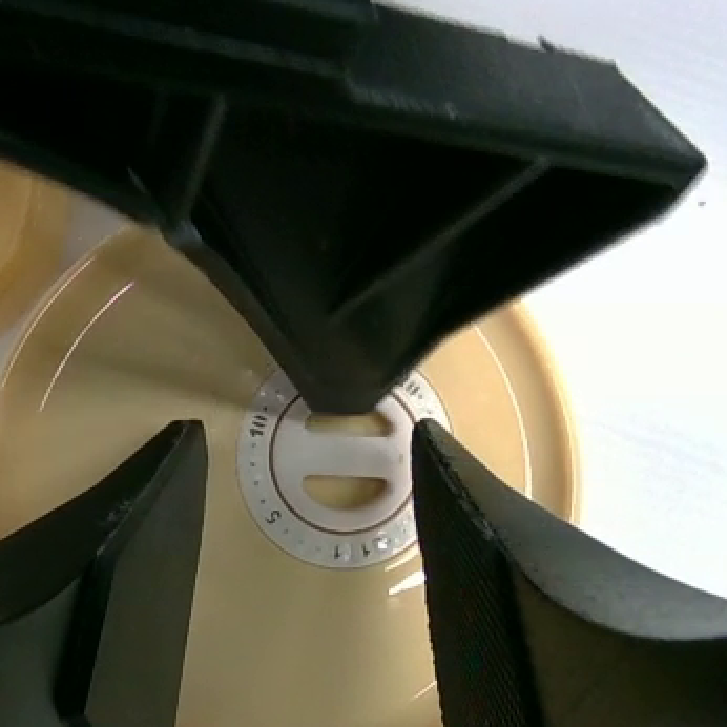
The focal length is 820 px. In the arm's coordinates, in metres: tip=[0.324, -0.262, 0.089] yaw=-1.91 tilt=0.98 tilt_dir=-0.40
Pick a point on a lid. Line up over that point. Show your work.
Lid: pixel (312, 702)
Where the gripper would land: (280, 436)
Offset right in the picture ≈ 0.002 m
Offset up in the picture ≈ -0.048 m
Picture right, in the arm's axes = (cos(yaw), sin(yaw)) = (cos(-1.91), sin(-1.91)) = (-0.333, -0.943)
Picture up, in the arm's axes = (-sin(yaw), cos(yaw)) = (0.943, -0.333)
Move = offset right × picture right + offset up × picture up = 0.002 × (-0.333, -0.943) + (-0.048) × (0.943, -0.333) = (-0.046, 0.014) m
New position = tip + move = (0.324, -0.262) + (-0.046, 0.014) = (0.278, -0.248) m
Length of the move = √((-0.046)² + 0.014²) = 0.048 m
Lined up before the move (within 0.02 m)? 0.048 ≥ 0.02, so no
